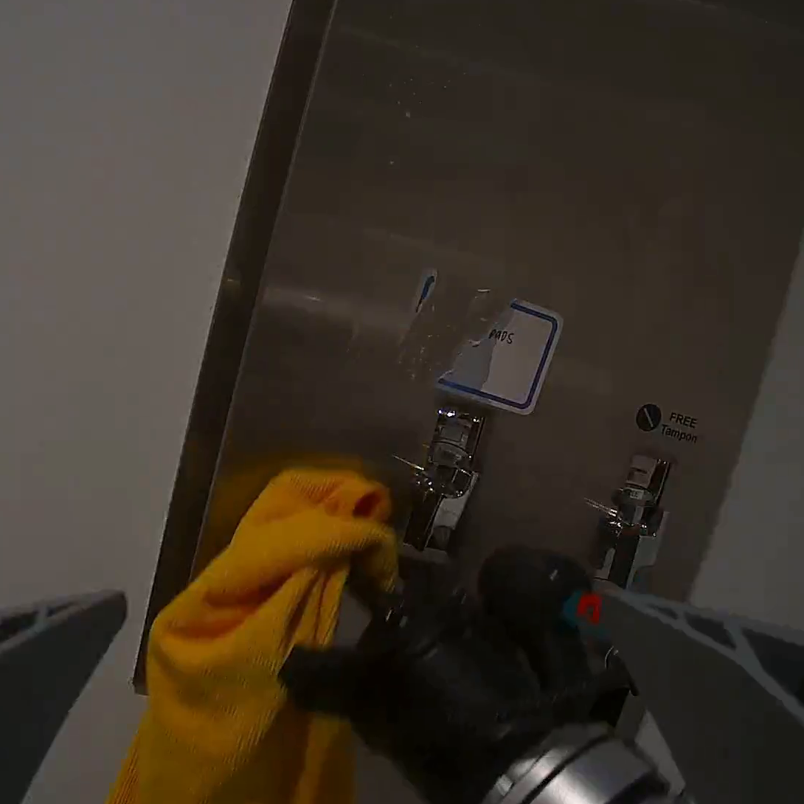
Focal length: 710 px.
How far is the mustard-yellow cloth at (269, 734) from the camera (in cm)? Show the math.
Actual size ≈ 9.7 cm
Edge pixels: (147, 697), (353, 761)
Apparent size = √((353 − 147)² + (761 − 697)²) = 216 px
Depth = focal length × actual size ÷ apparent size = 710 × 9.7 ÷ 216 = 31.9 cm
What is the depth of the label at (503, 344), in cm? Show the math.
Actual size ≈ 5.8 cm
Edge pixels: (483, 403), (519, 301)
Apparent size = √((519 − 483)² + (403 − 301)²) = 108 px
Depth = focal length × actual size ÷ apparent size = 710 × 5.8 ÷ 108 = 38.1 cm
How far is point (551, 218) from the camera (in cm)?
37.6
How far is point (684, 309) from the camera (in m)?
0.401
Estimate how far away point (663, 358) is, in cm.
40.4
